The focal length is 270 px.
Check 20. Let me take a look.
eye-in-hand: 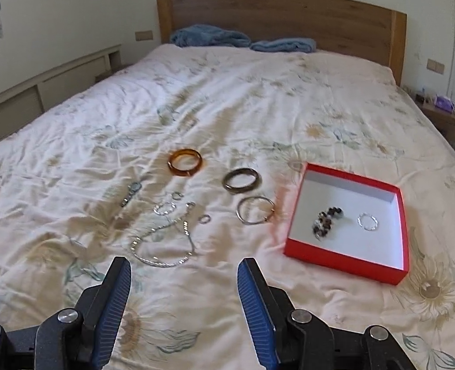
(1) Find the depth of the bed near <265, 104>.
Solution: That's 88.1 centimeters.
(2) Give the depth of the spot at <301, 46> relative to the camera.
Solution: Maybe 140.4 centimeters.
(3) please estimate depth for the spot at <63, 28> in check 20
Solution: The camera is 142.0 centimeters from the spot at <63, 28> in check 20.
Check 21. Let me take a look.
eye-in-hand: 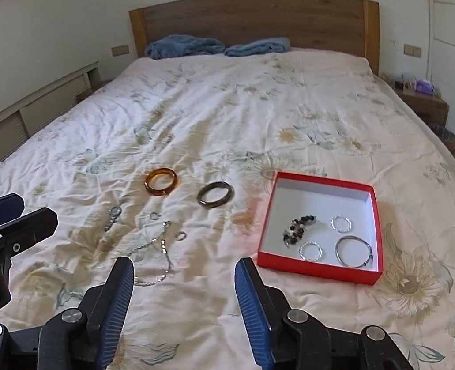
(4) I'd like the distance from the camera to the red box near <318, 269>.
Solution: 37.8 centimeters from the camera.
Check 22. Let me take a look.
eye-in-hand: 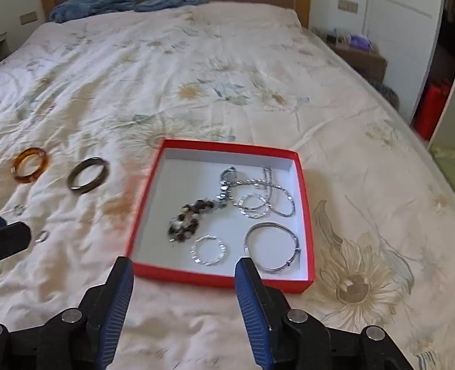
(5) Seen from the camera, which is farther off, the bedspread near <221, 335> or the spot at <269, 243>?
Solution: I'd go with the spot at <269, 243>.
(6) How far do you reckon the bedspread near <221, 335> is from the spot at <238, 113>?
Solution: Somewhere around 40.8 centimeters.
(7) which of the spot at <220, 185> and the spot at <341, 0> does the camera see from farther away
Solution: The spot at <341, 0> lies farther out.
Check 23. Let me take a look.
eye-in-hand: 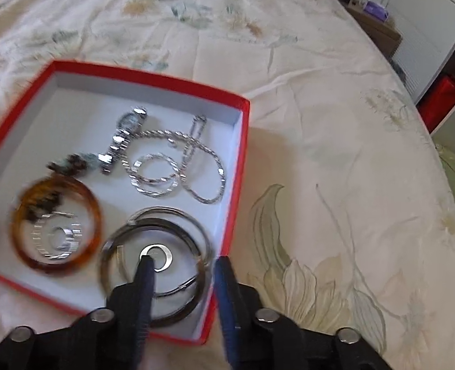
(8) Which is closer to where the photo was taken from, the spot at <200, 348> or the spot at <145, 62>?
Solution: The spot at <200, 348>, by the look of it.
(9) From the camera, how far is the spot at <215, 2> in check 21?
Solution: Estimated at 162.9 centimeters.
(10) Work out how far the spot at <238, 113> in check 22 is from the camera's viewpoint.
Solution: The spot at <238, 113> in check 22 sits about 53.0 centimeters away.
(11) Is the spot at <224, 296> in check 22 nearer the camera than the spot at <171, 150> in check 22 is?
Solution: Yep.
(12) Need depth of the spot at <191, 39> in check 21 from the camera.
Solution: Depth: 158.6 centimeters.
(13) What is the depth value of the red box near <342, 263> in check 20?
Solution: Close to 35.9 centimeters.
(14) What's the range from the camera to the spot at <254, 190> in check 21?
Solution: Depth: 56.1 centimeters.
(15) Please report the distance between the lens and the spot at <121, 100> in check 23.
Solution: Around 24.6 centimeters.
